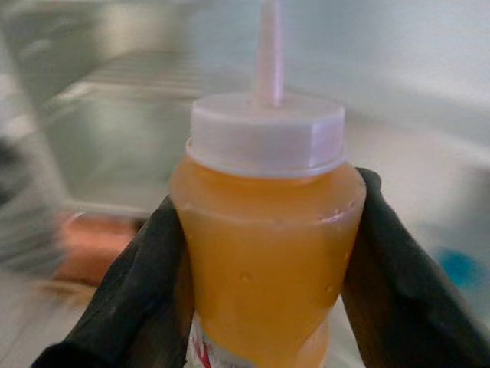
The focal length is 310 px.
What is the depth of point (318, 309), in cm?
7.4
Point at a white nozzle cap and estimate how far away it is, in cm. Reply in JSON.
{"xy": [266, 133], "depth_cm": 5.6}
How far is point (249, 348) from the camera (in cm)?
7.7
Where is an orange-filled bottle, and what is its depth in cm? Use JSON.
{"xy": [268, 195], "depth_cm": 6.1}
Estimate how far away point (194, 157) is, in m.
0.067
